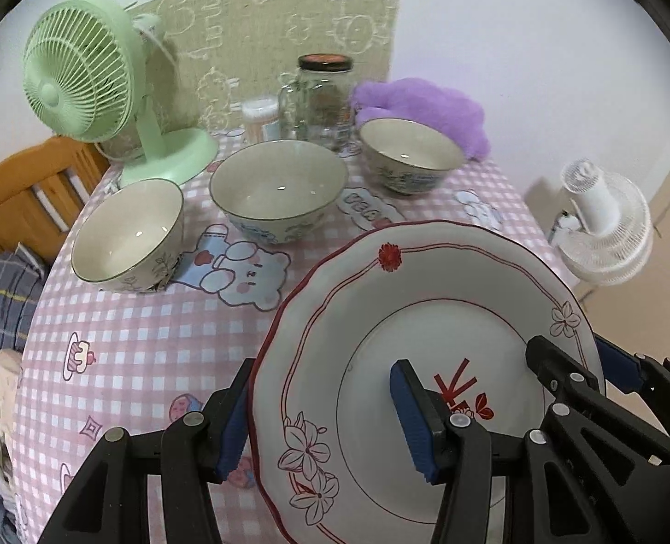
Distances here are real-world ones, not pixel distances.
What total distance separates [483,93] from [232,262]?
0.518m

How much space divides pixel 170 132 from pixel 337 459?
1.827ft

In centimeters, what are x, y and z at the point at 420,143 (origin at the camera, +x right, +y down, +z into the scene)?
(11.3, -17.1, 33.7)

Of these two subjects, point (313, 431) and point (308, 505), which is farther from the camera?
point (313, 431)

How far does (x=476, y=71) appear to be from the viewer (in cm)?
36.4

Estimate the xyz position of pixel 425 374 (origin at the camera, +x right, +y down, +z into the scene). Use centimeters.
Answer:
(4.3, 4.7, 12.2)

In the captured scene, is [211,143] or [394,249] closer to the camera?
[394,249]

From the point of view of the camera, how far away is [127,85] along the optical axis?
0.590ft

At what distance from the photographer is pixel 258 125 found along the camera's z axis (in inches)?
13.66

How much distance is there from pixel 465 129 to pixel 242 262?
0.376m

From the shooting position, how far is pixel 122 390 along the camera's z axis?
0.600 ft

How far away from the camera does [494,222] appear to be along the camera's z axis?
1.095ft

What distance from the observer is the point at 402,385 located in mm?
99

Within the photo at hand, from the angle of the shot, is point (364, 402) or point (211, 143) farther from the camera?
point (211, 143)

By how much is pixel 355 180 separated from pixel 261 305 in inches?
8.20

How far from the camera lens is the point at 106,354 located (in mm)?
199

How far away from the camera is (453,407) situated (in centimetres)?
11.4

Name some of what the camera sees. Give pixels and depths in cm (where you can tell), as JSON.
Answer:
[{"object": "white plate", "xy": [415, 319], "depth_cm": 13.3}, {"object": "purple plush cushion", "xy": [425, 107], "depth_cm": 35.4}, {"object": "wooden chair", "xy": [24, 190]}, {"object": "glass jar", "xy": [323, 98]}, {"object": "green desk fan", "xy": [88, 75]}]
